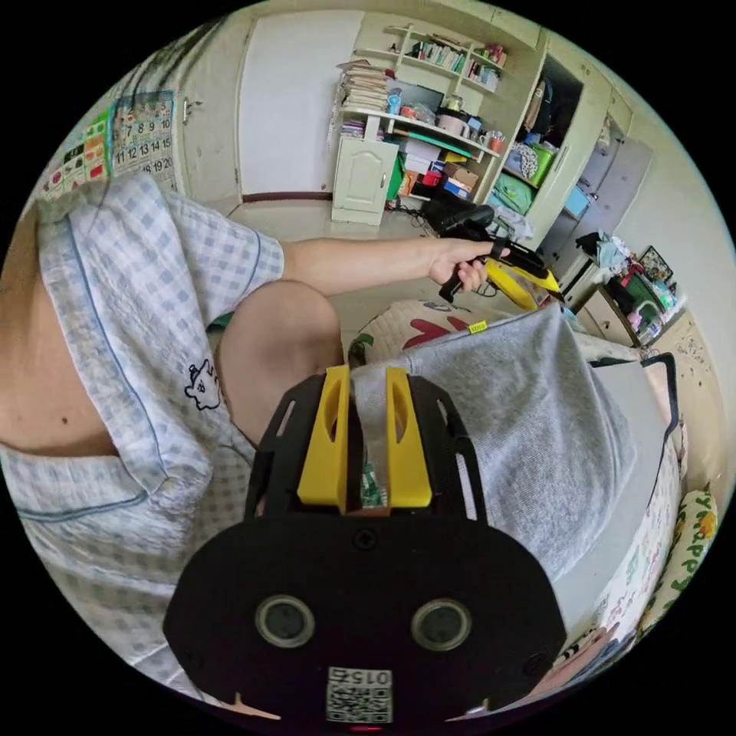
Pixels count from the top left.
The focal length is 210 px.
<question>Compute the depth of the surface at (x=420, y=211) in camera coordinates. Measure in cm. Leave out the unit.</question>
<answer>205.0</answer>
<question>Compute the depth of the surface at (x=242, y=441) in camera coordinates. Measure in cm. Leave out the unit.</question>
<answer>28.4</answer>
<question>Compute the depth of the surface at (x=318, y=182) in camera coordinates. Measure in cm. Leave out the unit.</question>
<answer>172.7</answer>
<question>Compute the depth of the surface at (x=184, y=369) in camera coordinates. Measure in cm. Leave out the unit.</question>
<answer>18.2</answer>
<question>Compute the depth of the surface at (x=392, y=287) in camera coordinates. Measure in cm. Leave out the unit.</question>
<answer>135.5</answer>
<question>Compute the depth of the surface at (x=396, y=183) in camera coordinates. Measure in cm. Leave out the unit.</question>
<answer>151.7</answer>
